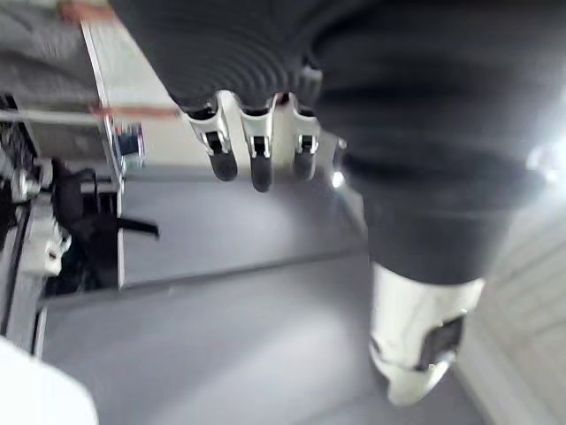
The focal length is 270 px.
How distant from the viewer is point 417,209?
0.198 ft

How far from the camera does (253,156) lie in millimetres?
173

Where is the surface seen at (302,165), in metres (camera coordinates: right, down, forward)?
(0.008, -0.037, 0.179)

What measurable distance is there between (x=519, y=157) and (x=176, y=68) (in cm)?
7.4

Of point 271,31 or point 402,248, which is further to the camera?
point 402,248

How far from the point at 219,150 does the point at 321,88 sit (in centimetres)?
8.0

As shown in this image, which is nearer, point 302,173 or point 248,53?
point 248,53

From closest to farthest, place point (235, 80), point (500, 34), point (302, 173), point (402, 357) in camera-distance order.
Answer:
point (500, 34) < point (235, 80) < point (402, 357) < point (302, 173)

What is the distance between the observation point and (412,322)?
107 mm

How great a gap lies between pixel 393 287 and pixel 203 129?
0.317 feet

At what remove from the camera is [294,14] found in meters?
0.047

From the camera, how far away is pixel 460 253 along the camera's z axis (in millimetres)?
64

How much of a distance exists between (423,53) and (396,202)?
3.0cm

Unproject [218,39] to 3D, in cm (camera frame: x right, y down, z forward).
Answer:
(-1.4, -3.5, 5.2)

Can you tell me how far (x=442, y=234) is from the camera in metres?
0.063

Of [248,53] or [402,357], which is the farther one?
[402,357]

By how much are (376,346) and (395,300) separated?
0.037 meters

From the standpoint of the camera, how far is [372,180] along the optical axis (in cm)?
6.1

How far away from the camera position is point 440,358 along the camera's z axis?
0.114 metres

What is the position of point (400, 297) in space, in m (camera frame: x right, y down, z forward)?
(0.043, 0.030, 0.104)

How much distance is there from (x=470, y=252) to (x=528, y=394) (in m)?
2.381

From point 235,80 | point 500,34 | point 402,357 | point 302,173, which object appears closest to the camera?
point 500,34

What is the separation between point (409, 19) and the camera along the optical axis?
40mm
